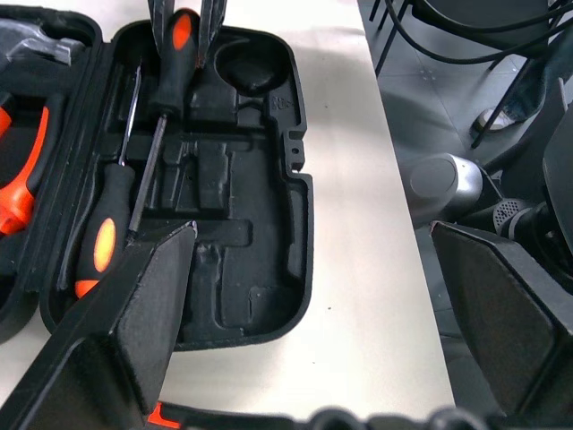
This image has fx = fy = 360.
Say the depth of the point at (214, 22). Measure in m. Approx. 0.248 m
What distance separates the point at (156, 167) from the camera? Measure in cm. Approx. 22.0 cm
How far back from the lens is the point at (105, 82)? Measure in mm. Approx. 234 mm
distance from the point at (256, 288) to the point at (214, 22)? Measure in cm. Approx. 18.6 cm
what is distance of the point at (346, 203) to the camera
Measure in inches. Approx. 9.8 in
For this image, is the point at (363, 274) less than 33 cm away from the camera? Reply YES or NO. YES
